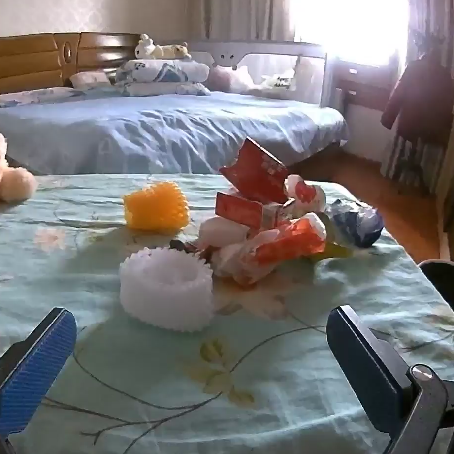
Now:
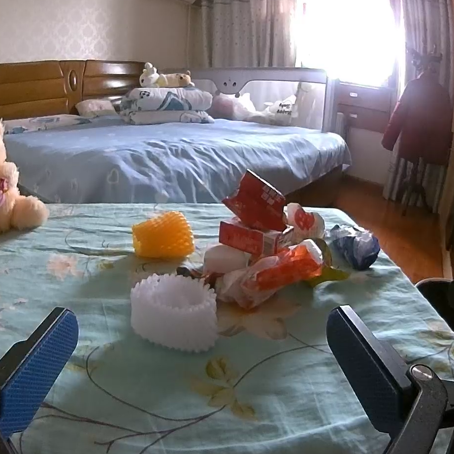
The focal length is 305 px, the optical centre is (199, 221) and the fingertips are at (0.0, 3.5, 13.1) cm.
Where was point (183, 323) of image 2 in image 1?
[176, 301]
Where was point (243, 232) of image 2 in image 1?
[242, 203]
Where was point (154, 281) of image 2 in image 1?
[145, 255]
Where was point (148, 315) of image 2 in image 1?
[139, 293]
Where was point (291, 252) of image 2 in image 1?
[292, 226]
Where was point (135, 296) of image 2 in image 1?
[124, 272]
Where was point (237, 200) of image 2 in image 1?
[235, 169]
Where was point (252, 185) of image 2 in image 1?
[252, 154]
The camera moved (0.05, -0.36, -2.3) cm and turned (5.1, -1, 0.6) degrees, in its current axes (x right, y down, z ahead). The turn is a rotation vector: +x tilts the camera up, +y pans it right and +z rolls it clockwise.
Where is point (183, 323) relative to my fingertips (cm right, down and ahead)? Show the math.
Match in image 1: (176, 301)
Lens distortion: small
Without the rotation = (176, 301) rotated by (-5.1, 1, -0.6) degrees = (182, 331)
Disparity in y = 331 - 323 = 8 px, too small to triangulate
Depth by eye: about 24.6 cm
Right of the camera: about -1.3 cm
Down from the camera: about 8.5 cm
From the fingertips = (right, down, depth) - fingertips = (-1.3, 8.5, 24.6) - (0.0, 3.5, 13.1) = (-1.3, 5.0, 11.5) cm
Would the fingertips close on that exact spot? no
